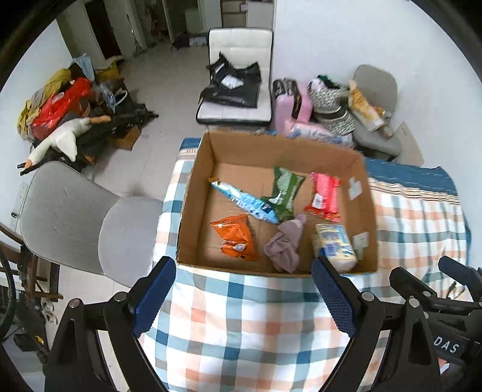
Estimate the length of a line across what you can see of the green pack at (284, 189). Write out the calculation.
Real span ≈ 9.3 cm
Edges: (275, 212), (292, 172)
Span in the image = √((292 - 275)² + (212 - 172)²) = 43 px
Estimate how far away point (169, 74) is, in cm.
195.2
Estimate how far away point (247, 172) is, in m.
0.428
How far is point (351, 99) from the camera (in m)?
0.904
